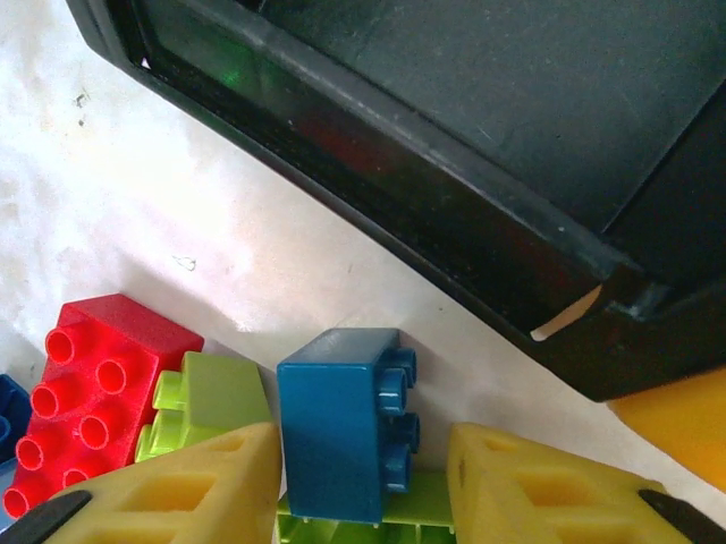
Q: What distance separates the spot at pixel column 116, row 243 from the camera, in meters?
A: 0.131 m.
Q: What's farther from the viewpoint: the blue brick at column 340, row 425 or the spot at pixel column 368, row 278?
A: The spot at pixel column 368, row 278.
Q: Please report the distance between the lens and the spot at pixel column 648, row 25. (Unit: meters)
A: 0.090 m.
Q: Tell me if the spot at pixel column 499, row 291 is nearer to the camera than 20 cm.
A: Yes.
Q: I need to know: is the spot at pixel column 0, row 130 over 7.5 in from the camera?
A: No.
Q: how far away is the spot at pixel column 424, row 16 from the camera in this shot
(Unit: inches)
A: 4.0 in.
